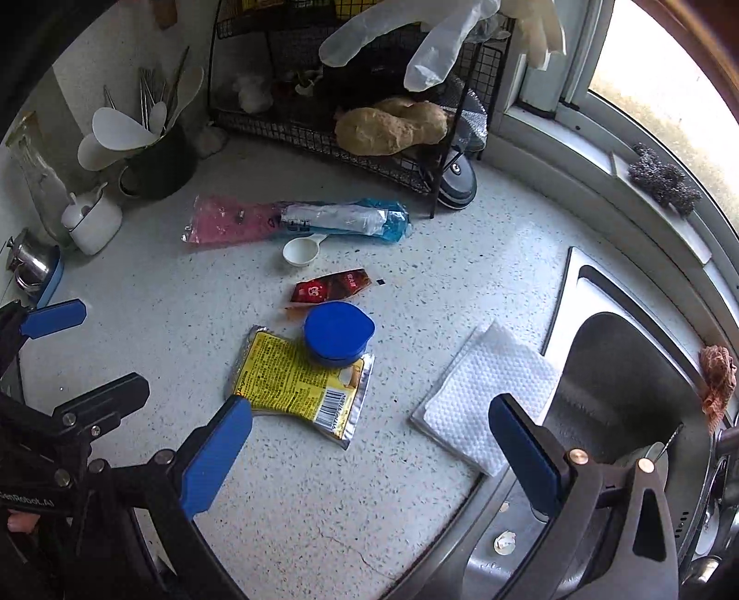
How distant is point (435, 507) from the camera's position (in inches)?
6.16

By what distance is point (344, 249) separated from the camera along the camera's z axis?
247mm

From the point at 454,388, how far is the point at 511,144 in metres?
0.30

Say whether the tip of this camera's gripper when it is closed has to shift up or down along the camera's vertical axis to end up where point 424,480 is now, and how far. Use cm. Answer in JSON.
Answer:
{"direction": "down", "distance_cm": 7.6}

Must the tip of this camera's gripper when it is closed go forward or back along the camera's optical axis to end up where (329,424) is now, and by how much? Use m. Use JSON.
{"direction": "forward", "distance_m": 0.046}

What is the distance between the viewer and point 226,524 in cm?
14.5

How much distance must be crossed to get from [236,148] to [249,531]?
46.0 cm

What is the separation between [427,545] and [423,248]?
0.794 feet

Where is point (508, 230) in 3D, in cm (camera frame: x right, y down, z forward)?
(14.3, -8.8, 26.0)

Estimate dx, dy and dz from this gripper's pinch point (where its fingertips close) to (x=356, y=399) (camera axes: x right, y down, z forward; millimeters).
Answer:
(-12, 23, 59)

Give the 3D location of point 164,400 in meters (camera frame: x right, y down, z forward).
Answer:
(-0.177, 0.074, 0.185)

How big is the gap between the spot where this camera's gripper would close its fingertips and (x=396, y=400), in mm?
68

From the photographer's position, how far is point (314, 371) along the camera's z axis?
0.20 m

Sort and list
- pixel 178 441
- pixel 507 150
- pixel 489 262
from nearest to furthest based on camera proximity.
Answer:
pixel 178 441 → pixel 489 262 → pixel 507 150

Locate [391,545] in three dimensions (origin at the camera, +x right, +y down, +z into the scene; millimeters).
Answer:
(14, 157, 144)

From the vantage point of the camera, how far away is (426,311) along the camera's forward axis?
0.723ft

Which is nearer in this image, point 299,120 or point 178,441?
point 178,441

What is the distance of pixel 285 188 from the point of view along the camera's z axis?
11.25 inches

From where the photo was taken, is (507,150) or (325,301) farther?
(507,150)

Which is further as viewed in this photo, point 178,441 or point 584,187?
point 584,187

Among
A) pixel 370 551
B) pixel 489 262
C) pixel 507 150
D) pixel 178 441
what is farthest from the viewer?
pixel 507 150

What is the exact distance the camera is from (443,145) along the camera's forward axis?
21.2 cm

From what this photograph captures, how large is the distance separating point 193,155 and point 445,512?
19.84 inches

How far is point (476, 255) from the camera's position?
0.804ft

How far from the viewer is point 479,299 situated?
0.23m

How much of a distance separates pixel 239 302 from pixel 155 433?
0.14 metres

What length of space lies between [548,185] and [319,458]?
38.1 cm
